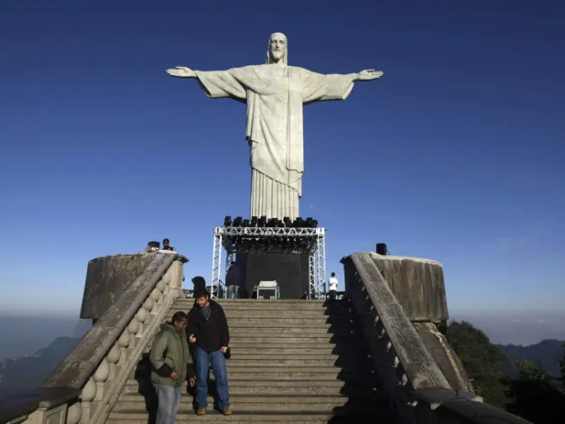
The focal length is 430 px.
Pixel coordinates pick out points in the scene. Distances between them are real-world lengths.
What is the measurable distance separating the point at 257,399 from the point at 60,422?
2.48 m

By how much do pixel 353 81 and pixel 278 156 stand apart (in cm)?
450

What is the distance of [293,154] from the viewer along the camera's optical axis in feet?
55.1

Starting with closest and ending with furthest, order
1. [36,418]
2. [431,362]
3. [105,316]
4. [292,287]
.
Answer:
[36,418] → [431,362] → [105,316] → [292,287]

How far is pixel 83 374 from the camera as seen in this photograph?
207 inches

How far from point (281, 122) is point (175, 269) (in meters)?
9.16

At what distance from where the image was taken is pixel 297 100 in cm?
1735

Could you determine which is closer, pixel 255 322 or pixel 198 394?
pixel 198 394

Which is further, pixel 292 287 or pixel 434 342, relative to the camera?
pixel 292 287

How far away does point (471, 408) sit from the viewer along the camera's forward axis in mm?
3902

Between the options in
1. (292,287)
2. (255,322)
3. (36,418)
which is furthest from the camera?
(292,287)

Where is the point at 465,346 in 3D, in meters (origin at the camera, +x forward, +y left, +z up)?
(45.48, -19.26, -14.14)

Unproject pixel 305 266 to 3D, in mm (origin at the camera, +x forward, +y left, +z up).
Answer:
(15454, -816, -1921)

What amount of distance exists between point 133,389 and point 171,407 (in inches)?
58.3

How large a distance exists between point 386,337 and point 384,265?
11.0ft

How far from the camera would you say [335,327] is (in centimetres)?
813

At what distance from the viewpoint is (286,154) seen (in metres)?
16.7

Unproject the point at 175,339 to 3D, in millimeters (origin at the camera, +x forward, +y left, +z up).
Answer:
(5384, 1325, -1573)

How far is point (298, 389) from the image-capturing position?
21.2ft

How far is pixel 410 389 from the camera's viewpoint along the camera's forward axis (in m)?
5.20

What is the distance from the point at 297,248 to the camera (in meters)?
15.4

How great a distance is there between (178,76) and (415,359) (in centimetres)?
1482

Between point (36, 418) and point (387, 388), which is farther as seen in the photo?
point (387, 388)
